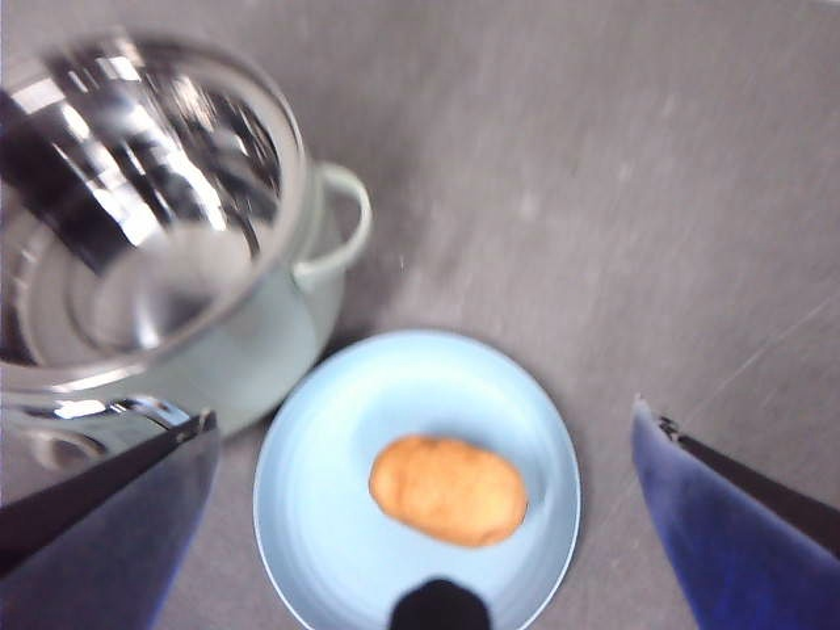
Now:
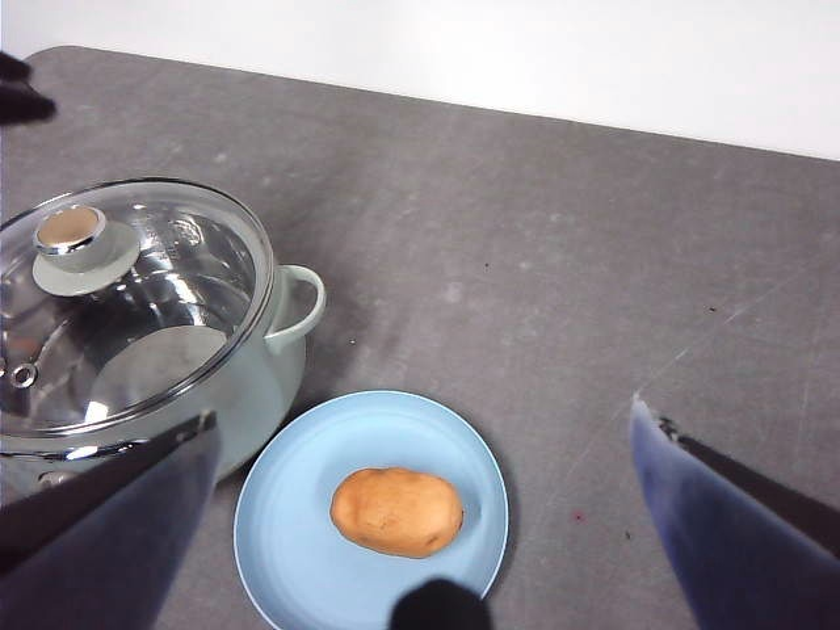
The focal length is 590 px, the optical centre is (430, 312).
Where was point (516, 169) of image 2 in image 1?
[624, 34]
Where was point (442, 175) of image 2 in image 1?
[526, 35]
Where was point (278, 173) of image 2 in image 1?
[317, 20]
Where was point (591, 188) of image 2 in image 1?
[721, 68]
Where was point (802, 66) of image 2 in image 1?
out of view
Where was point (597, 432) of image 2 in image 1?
[697, 407]
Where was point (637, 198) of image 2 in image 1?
[781, 88]
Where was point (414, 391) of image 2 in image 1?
[472, 333]
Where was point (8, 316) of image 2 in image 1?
out of view
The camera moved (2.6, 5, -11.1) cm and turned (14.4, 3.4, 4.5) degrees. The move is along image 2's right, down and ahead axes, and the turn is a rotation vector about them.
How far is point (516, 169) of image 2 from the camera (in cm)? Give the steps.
Same point in image 1: (624, 34)
Lens distortion: small
With the camera's turn undone = (624, 34) rotated by (-14.4, -3.4, -4.5) degrees = (557, 191)
Shift in x = 557 - 516 = 41 px
Pixels from centre = 557 - 430 = 127 px
Depth = (focal length × move right - pixels from centre × move ahead) / shift = (590 × 2.6 - 127 × (-11.1)) / 41 = (1534 - (-1409.7)) / 41 = 2943.7 / 41 = 71.8 cm
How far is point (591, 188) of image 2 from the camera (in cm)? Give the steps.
Same point in image 1: (721, 68)
Lens distortion: small
With the camera's turn undone = (721, 68) rotated by (-14.4, -3.4, -4.5) degrees = (648, 214)
Shift in x = 648 - 591 = 57 px
Pixels from centre = 648 - 430 = 218 px
Depth = (focal length × move right - pixels from centre × move ahead) / shift = (590 × 2.6 - 218 × (-11.1)) / 57 = (1534 - (-2419.8)) / 57 = 3953.8 / 57 = 69.4 cm
